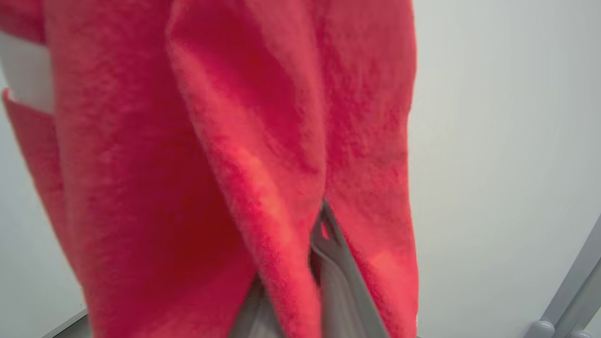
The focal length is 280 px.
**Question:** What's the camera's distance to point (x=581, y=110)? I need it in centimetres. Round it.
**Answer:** 43cm

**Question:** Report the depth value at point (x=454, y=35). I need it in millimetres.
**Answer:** 480mm

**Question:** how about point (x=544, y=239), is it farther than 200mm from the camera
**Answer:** Yes

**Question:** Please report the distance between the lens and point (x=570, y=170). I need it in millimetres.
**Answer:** 450mm

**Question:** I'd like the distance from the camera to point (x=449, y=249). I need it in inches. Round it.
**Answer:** 22in

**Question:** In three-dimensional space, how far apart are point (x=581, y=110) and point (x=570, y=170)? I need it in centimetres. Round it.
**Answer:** 10cm

